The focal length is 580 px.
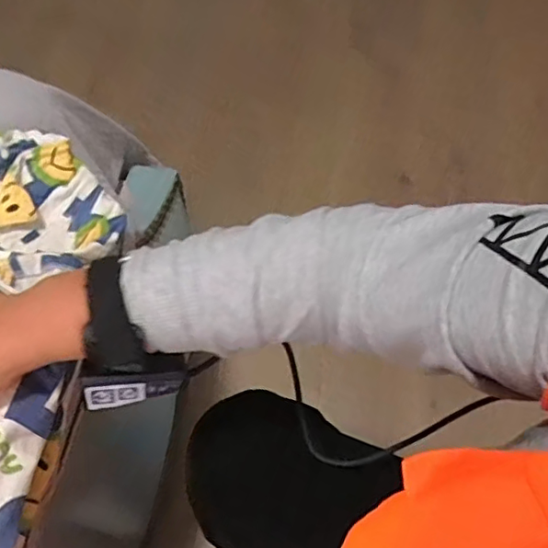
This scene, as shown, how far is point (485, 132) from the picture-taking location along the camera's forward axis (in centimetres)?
124.0

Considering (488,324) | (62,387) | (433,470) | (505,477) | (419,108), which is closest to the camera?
(505,477)

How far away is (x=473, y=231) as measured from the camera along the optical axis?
0.273 metres

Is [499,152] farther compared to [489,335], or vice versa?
[499,152]

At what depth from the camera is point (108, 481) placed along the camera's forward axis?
0.597 metres

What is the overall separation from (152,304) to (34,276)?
0.136 metres

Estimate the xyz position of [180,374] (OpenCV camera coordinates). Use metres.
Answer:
(-0.063, 0.068, 0.392)

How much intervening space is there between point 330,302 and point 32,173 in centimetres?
29.6

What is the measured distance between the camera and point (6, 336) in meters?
0.338

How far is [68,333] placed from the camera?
0.341m

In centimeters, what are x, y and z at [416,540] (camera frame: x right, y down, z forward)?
(5.6, 10.5, 22.9)

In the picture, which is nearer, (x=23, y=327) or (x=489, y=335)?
(x=489, y=335)

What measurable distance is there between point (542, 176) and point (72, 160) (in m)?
1.173

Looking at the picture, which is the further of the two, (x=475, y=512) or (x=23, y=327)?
(x=23, y=327)

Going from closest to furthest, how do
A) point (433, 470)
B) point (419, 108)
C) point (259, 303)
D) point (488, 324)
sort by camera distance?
1. point (433, 470)
2. point (488, 324)
3. point (259, 303)
4. point (419, 108)

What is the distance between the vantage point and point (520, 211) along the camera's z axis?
0.275m

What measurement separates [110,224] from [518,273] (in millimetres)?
333

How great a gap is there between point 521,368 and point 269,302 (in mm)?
138

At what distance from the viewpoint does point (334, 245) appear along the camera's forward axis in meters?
0.322

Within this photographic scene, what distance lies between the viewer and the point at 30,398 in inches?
14.47

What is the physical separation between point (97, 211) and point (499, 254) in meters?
0.334

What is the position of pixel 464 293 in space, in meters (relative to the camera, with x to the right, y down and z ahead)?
(0.086, 0.009, 0.262)

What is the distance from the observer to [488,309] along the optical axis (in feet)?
0.823
